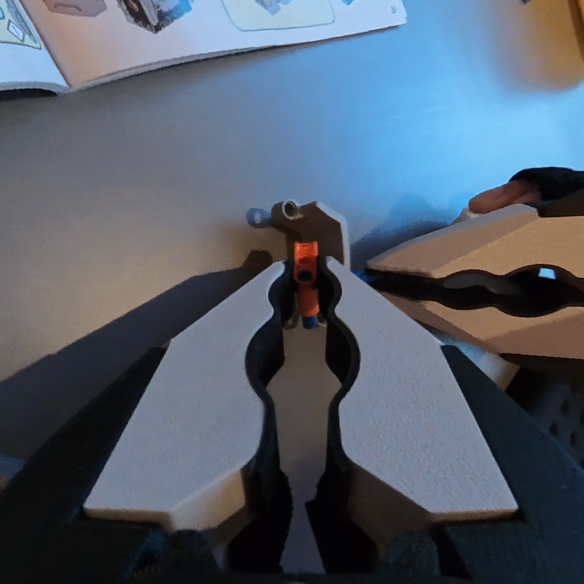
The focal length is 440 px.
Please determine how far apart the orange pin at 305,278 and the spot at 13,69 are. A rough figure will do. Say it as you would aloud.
nine centimetres
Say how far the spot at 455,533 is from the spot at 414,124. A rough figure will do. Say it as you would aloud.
twenty-two centimetres
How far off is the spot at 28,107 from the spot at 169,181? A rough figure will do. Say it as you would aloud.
four centimetres
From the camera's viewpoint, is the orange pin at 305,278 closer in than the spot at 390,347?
no
